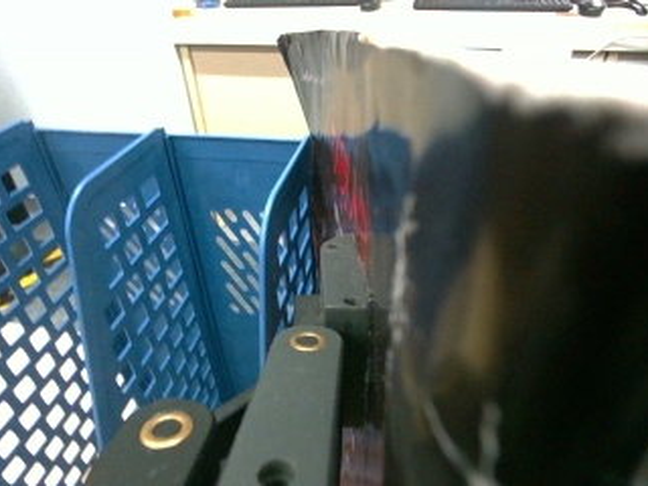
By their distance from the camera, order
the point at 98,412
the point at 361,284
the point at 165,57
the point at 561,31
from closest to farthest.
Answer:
the point at 361,284 < the point at 98,412 < the point at 561,31 < the point at 165,57

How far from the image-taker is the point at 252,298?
0.991 feet

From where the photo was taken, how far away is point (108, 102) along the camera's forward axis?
1419 millimetres

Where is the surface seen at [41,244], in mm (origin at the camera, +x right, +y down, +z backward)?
(-172, 1, -268)

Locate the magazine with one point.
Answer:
(547, 252)

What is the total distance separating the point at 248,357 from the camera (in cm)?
33.7

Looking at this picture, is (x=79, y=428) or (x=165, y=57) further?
(x=165, y=57)

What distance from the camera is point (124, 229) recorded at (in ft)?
0.695

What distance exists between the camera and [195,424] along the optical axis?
0.060 meters

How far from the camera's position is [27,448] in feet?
0.877

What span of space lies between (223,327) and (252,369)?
4.7cm

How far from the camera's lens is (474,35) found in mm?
1153

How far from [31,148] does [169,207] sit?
0.086 m

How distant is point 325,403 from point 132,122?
158.5 centimetres

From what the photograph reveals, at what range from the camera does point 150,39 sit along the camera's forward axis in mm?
1284

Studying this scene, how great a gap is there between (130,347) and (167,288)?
42 millimetres

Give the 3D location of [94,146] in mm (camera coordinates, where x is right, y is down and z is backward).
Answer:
(-132, -55, -252)

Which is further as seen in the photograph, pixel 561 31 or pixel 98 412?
pixel 561 31
